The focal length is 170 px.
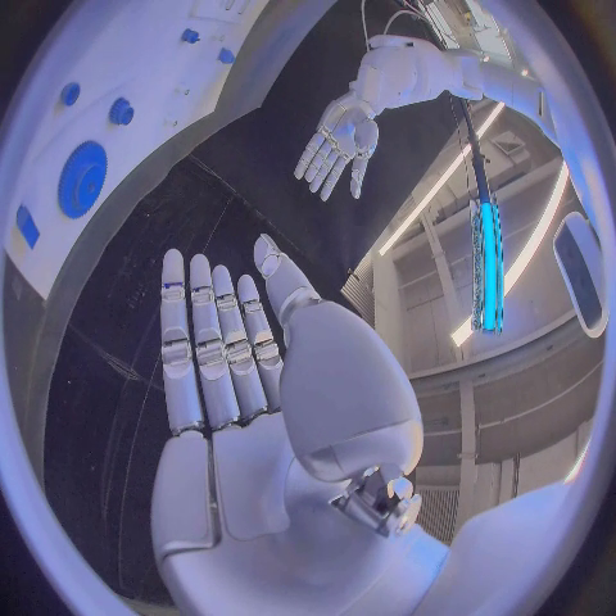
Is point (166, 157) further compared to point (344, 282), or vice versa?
point (344, 282)

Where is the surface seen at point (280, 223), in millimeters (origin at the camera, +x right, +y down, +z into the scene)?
(-134, -429, 1046)

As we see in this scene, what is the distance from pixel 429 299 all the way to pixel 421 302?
0.134 meters

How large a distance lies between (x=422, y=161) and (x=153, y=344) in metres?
1.844

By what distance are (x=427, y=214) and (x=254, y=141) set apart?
9.218 feet

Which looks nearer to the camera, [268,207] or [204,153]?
[204,153]

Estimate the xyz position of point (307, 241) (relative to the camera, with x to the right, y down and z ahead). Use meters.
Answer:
(0.040, -0.365, 1.156)

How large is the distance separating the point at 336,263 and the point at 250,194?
29.63 inches

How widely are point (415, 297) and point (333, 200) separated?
7.434 feet

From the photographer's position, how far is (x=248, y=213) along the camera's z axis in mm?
895

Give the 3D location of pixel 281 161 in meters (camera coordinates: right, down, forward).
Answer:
(-0.111, -0.664, 0.838)

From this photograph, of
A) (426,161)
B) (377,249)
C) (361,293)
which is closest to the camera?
(426,161)

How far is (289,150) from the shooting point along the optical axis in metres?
0.810

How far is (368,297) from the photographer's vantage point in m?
1.712

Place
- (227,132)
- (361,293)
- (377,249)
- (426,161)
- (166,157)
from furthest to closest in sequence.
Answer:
(377,249), (361,293), (426,161), (227,132), (166,157)

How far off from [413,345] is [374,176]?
2090 mm

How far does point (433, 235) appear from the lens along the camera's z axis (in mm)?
2104

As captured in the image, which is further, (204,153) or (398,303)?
(398,303)

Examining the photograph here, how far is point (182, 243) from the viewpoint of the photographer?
0.651 m

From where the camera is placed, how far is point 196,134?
26.0 cm

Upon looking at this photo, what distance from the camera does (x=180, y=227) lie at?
64.0 centimetres

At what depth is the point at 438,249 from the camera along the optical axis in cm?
199.6

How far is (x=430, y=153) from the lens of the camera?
0.885m
